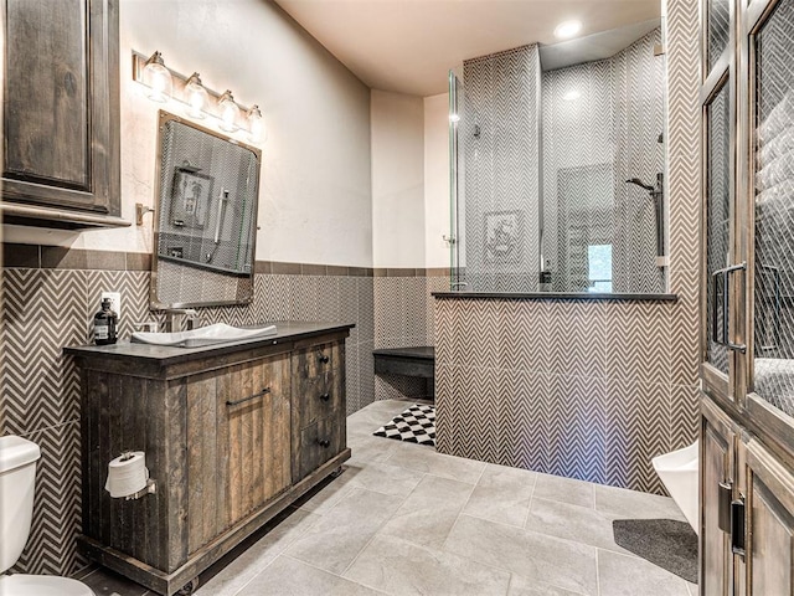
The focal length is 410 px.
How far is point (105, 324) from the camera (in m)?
1.66
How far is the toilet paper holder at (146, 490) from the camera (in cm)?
140.7
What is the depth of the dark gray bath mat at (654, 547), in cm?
177.2
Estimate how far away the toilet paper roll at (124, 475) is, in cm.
134.3
